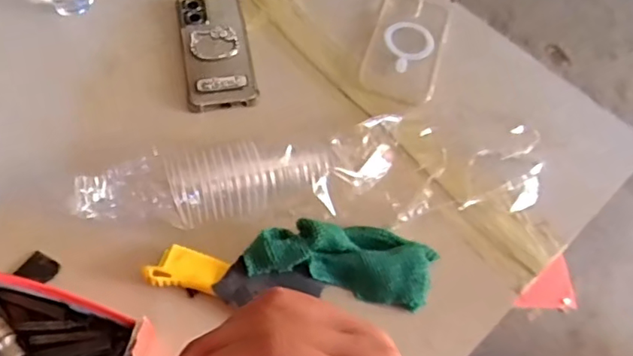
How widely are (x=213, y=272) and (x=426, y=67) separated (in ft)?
1.103

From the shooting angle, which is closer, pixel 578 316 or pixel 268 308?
pixel 268 308

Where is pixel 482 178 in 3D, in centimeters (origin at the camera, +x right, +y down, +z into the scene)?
(16.2, 0.0, 57.0)

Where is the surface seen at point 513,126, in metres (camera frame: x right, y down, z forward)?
(0.199, -0.053, 0.591)

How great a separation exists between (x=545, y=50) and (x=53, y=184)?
116.5 centimetres

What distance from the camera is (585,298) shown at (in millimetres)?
977

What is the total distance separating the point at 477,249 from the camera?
1.816ft

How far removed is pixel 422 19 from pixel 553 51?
77.0 cm

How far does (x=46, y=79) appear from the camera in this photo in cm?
59.8

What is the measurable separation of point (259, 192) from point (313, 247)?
68 mm

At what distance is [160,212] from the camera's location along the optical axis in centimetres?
50.9

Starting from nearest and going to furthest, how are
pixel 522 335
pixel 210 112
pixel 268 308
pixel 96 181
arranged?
pixel 268 308 → pixel 96 181 → pixel 210 112 → pixel 522 335

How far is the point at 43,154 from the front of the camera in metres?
0.558

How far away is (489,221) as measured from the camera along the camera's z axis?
57.1 centimetres

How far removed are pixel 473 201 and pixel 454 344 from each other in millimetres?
134

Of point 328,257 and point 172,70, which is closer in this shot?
point 328,257

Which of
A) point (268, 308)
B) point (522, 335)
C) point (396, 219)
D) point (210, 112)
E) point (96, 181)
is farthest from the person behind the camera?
point (522, 335)

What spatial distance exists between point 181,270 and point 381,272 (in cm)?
17.7

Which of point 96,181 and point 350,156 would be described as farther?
point 350,156

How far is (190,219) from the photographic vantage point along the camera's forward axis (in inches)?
19.75

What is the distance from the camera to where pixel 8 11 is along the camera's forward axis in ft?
2.088

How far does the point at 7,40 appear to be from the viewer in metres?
0.619

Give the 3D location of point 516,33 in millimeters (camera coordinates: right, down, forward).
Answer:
(471, -343, 1372)
